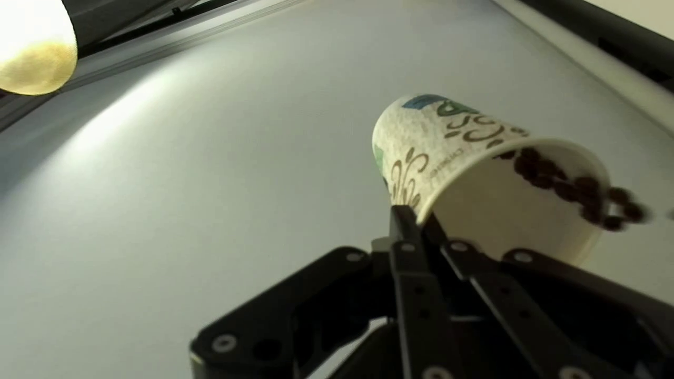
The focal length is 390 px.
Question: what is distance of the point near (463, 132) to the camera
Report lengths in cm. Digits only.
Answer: 16.3

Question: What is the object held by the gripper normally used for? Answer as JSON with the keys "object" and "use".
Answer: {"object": "paper cup", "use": "holding drinks"}

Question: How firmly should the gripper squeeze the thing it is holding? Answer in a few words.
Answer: Gently, to avoid crushing it.

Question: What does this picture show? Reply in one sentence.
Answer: A black robotic gripper holds a tipped, patterned paper cup as small dark brown pieces spill out over a pale surface.

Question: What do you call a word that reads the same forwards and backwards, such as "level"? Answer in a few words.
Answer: A palindrome.

